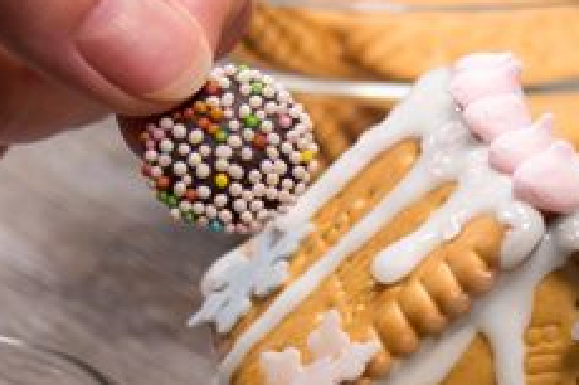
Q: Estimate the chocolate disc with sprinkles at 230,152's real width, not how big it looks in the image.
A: Looks like 2.8 cm.
